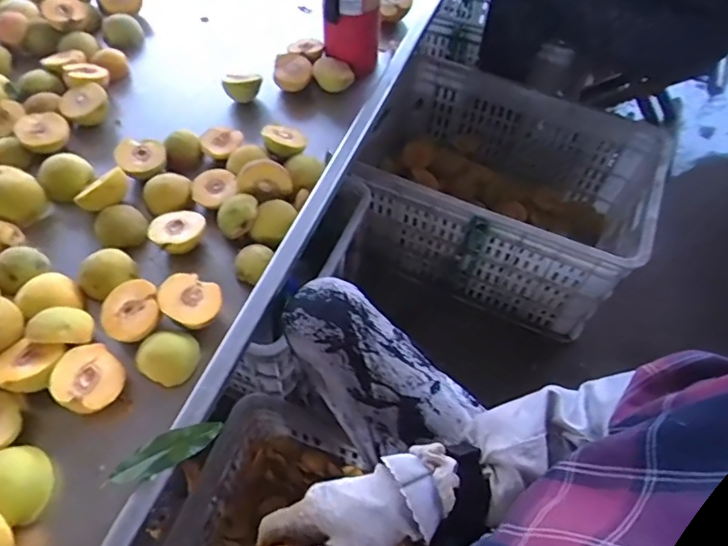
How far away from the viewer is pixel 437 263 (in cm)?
100.9

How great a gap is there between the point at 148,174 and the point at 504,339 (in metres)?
0.757

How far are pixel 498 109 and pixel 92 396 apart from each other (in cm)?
90.2

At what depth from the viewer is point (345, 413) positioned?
1.772 ft

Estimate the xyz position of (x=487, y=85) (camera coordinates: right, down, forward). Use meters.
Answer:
(0.241, -0.368, 1.029)

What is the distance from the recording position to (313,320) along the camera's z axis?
52.2 centimetres

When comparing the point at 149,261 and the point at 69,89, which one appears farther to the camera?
the point at 69,89

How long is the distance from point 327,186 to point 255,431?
13.60 inches

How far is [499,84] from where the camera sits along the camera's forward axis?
1.026 meters

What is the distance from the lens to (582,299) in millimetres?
924

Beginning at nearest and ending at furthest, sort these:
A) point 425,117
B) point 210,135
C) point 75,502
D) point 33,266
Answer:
point 75,502 → point 33,266 → point 210,135 → point 425,117

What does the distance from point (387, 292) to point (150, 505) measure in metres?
0.736

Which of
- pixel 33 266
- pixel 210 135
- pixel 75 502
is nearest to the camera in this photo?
pixel 75 502

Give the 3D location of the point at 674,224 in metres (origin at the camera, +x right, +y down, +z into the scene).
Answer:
(0.703, -0.109, 1.186)

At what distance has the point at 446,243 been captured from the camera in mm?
956

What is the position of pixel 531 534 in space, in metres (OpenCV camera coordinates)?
(0.101, 0.157, 0.316)

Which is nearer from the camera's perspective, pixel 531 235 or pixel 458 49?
pixel 531 235

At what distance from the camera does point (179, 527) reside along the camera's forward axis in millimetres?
606

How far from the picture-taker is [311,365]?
0.538 meters

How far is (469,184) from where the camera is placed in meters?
1.065

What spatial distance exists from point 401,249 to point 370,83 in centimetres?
34.8

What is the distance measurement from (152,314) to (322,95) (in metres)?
0.432
